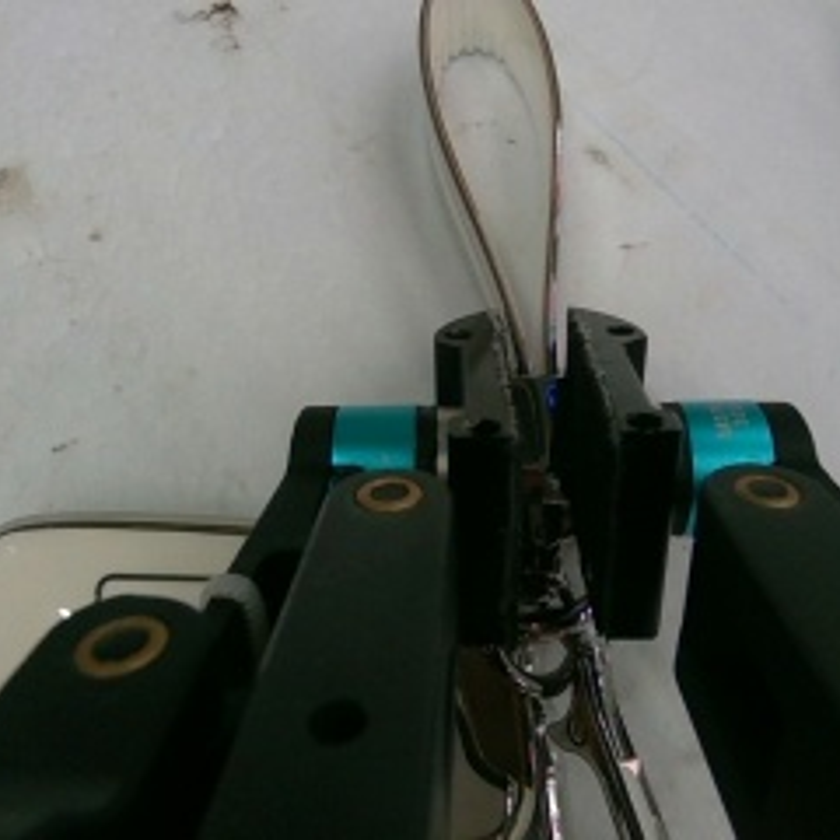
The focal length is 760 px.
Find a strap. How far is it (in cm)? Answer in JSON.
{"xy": [488, 106], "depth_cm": 13.3}
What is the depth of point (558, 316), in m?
0.11
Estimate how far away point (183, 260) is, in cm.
11.9
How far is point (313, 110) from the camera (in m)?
0.13
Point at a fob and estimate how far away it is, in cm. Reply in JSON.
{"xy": [64, 579], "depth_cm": 9.6}
